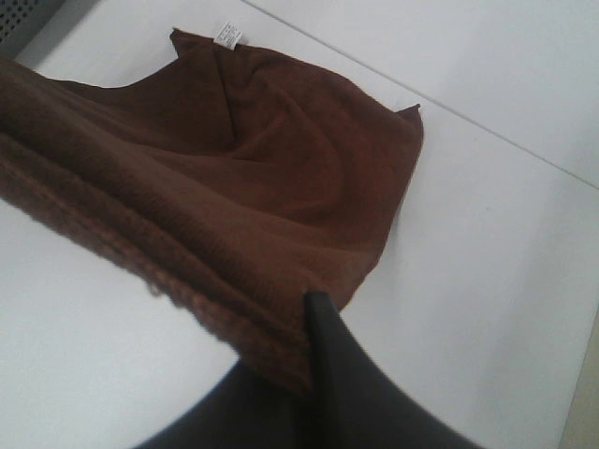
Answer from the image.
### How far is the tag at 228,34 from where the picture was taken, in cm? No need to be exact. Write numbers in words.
fifty-six centimetres

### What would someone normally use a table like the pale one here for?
A table is normally used for putting things on while working or eating.

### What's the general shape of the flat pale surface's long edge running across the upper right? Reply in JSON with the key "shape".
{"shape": "straight line"}

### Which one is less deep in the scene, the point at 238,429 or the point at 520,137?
the point at 238,429

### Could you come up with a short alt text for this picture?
A brown cloth lies crumpled on a pale surface while a dark, blurry gripper reaches in from the bottom.

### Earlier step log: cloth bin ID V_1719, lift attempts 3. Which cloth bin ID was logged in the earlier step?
The cloth bin ID logged earlier was V_1719.

